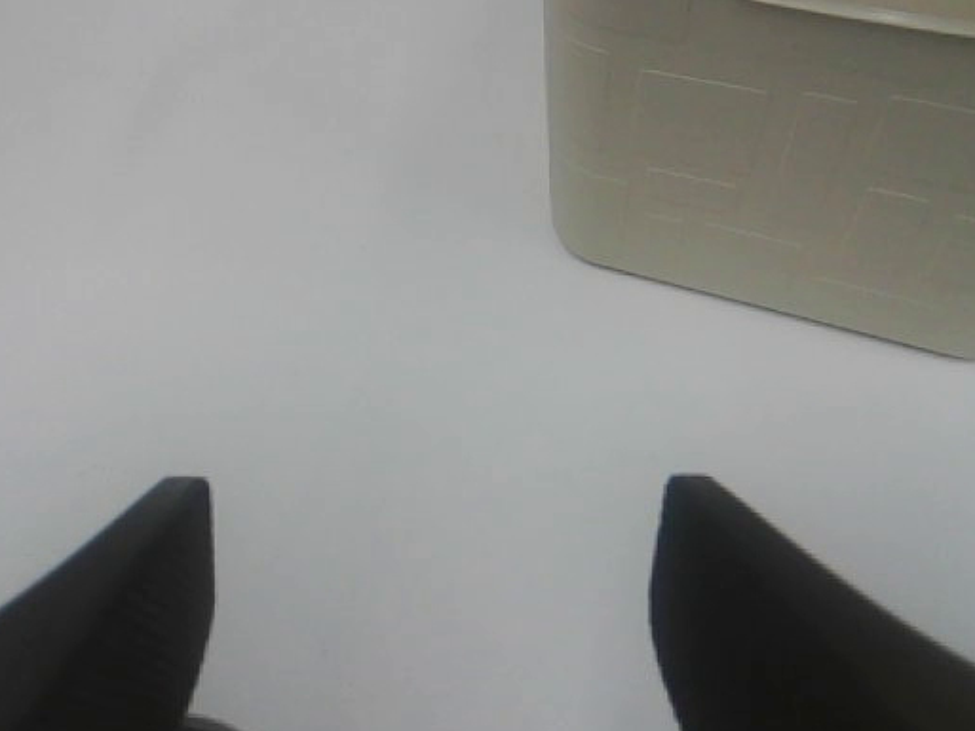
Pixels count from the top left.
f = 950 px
Q: do i go right to grab the beige basket @ 795,122? True or false?
A: true
